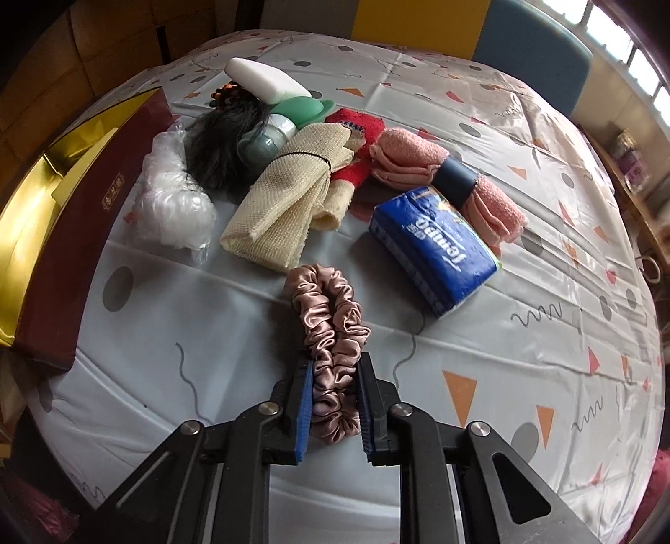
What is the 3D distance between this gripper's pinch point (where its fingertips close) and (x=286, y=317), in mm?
35

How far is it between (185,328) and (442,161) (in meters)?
0.190

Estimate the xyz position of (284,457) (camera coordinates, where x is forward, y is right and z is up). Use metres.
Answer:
(0.062, -0.014, -0.047)

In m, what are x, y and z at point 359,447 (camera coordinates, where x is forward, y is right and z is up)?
(0.110, 0.013, -0.076)

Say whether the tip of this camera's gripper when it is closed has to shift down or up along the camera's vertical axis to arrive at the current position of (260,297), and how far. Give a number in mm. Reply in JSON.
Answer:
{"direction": "up", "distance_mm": 34}

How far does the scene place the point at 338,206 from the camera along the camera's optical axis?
140mm

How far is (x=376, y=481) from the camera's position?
0.335ft

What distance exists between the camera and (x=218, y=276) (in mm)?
137

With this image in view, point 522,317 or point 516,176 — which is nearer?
point 522,317

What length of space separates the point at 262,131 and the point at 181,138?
0.058 meters

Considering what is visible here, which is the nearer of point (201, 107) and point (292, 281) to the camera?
point (292, 281)

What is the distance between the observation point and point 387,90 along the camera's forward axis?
25.9cm

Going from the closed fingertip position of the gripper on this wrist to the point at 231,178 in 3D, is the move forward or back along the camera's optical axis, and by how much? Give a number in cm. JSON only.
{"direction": "forward", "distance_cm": 3.0}

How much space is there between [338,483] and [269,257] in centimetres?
12.3

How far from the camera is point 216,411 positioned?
10.9 centimetres

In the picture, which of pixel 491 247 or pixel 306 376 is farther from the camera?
pixel 491 247

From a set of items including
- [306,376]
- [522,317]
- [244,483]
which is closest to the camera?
[244,483]

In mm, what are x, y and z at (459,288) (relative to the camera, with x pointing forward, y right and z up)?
(124, 66, 2)

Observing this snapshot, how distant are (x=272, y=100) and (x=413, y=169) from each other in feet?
0.386

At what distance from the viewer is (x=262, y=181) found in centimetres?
13.3

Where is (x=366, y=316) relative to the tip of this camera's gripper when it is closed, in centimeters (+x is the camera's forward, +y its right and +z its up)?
(0.9, 1.7, 2.3)

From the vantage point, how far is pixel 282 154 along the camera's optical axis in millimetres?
139

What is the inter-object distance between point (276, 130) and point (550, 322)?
251 mm

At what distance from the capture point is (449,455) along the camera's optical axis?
0.202 ft

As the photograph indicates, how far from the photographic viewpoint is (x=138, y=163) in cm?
15.9

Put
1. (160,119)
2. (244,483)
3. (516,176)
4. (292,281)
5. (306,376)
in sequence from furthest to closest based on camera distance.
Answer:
(516,176)
(160,119)
(292,281)
(306,376)
(244,483)
